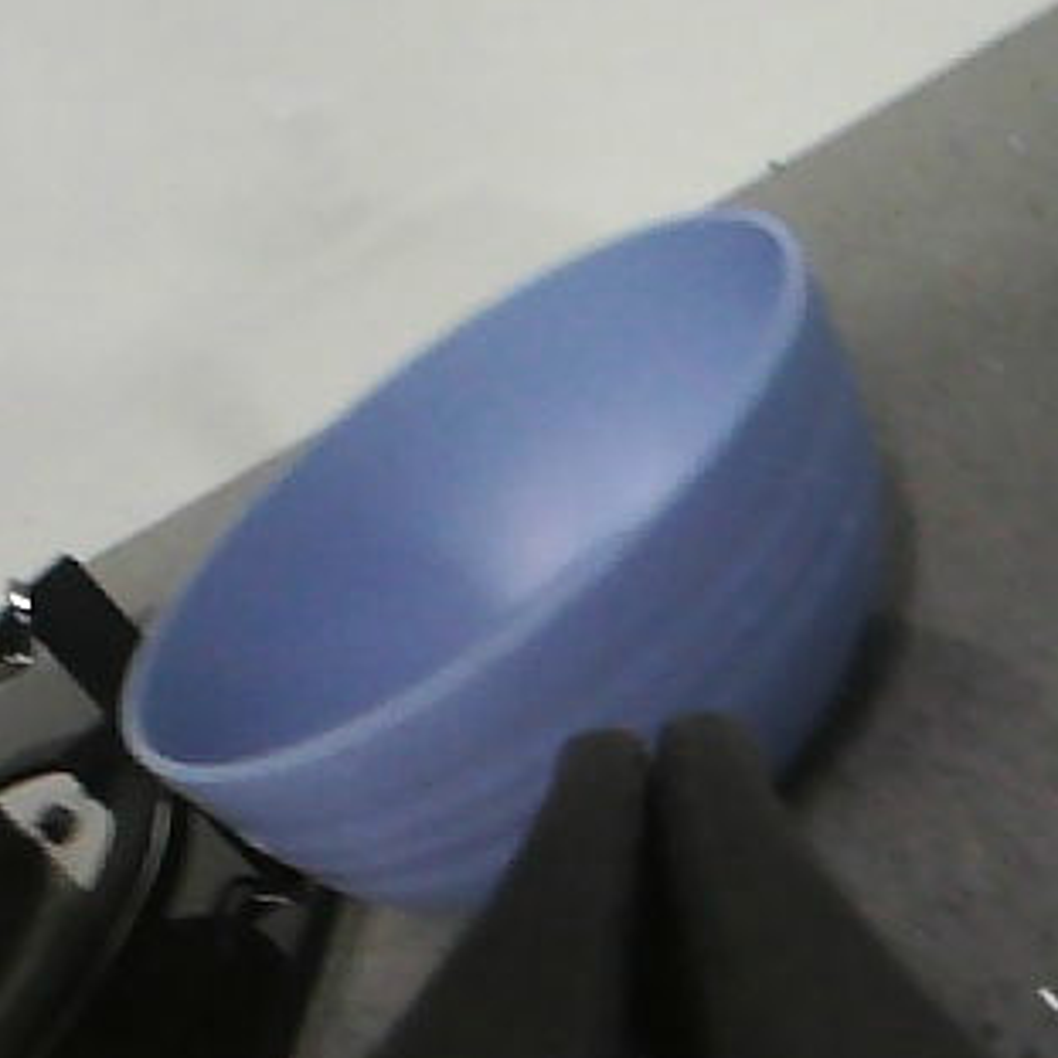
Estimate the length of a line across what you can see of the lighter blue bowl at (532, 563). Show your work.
Physical size ~ 13.3 cm
Edge pixels: (134, 750), (870, 429)
Apparent size = sqrt((870 - 134)**2 + (750 - 429)**2) = 803 px
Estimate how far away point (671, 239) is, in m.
0.341
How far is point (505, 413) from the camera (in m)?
0.372
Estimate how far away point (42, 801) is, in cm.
44.4
